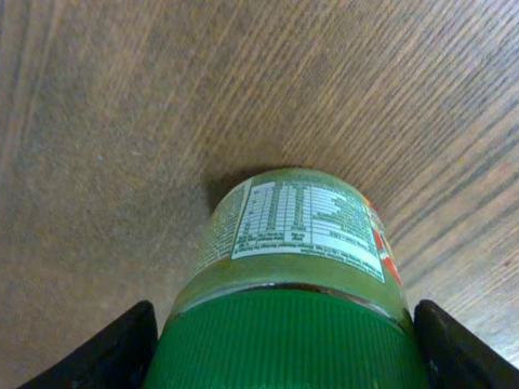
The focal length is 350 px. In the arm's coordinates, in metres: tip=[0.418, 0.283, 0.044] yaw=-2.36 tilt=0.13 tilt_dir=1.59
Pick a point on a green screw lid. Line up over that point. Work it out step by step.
Green screw lid: at (282, 340)
Where the gripper would land: (290, 221)
Error right in the picture ≈ 0.003 m
Error up in the picture ≈ 0.022 m (measured in the arm's xy plane; from this camera angle, the point appears below the landing spot)
Picture right, in the arm's axes = (cos(yaw), sin(yaw)) = (cos(-2.36), sin(-2.36)) = (-0.710, -0.704)
Picture up, in the arm's axes = (-sin(yaw), cos(yaw)) = (0.704, -0.710)
Move = error right × picture right + error up × picture up = 0.003 × (-0.710, -0.704) + 0.022 × (0.704, -0.710) = (0.013, -0.018) m
Target = tip + move = (0.418, 0.283) + (0.013, -0.018) = (0.431, 0.265) m
Length of the move = √(0.013² + (-0.018)²) = 0.022 m
Lined up before the move (within 0.02 m)? 0.022 ≥ 0.02, so no
